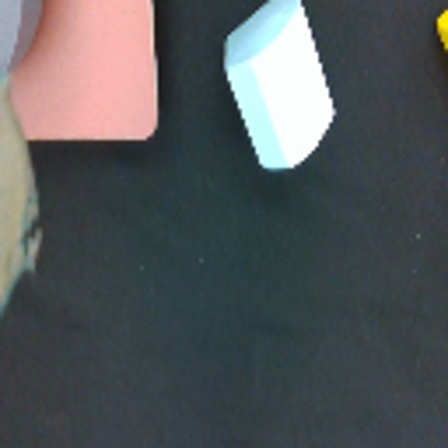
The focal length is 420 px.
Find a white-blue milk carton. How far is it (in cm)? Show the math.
Pixel: (278, 85)
Opposite edges: (235, 100), (321, 71)
Apparent size = √((321 - 235)² + (100 - 71)²) = 91 px
Physical size ≈ 5.0 cm
Distance from the camera = focal length · physical size / apparent size = 420 · 5.0 / 91 = 23.1 cm
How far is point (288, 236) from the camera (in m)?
0.318
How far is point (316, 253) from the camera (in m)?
0.324
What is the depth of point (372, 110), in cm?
29.2
